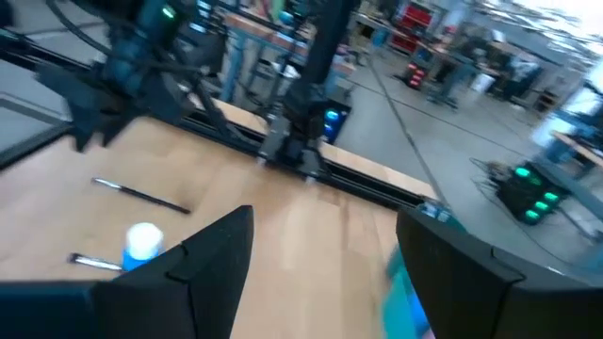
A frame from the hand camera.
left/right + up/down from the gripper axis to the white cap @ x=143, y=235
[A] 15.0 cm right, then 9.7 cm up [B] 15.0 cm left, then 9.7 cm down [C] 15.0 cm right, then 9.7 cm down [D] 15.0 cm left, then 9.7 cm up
B
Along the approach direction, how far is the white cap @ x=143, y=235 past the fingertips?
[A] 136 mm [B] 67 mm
A
